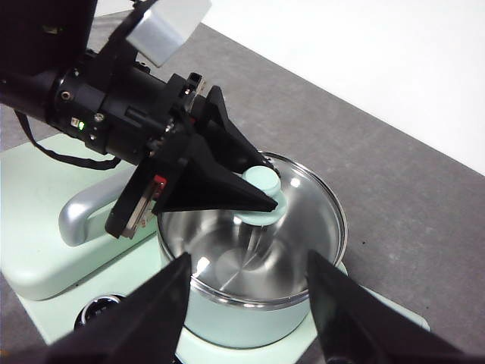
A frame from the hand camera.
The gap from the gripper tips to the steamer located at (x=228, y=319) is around 152 mm.
